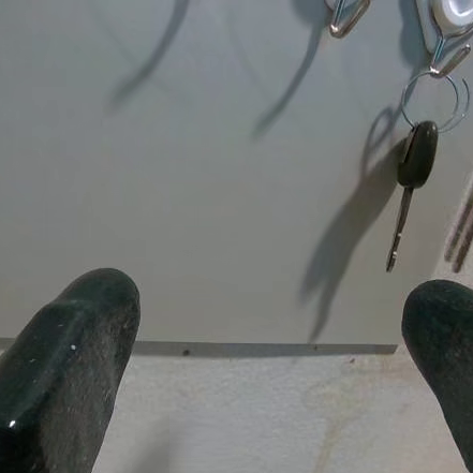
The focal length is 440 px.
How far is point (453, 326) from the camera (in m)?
0.084
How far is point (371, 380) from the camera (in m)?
0.299
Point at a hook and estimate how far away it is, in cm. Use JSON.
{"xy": [339, 27], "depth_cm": 19.2}
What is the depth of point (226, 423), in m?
0.267
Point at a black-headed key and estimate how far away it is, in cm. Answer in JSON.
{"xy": [417, 158], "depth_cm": 21.2}
